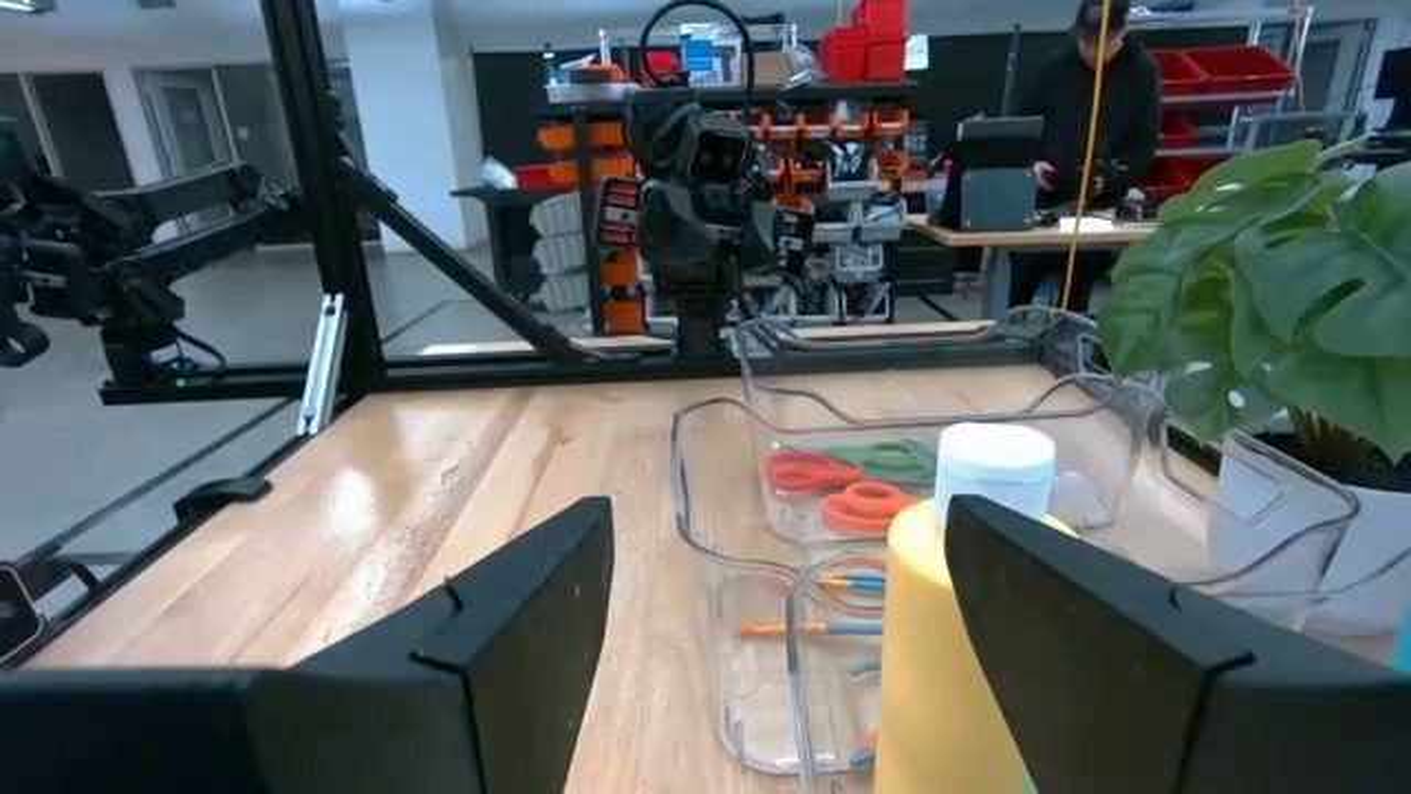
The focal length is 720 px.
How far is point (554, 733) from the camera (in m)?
0.080
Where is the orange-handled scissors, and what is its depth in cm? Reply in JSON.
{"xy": [805, 473], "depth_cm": 52.3}
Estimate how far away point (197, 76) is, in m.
4.645
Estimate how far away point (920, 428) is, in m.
0.606
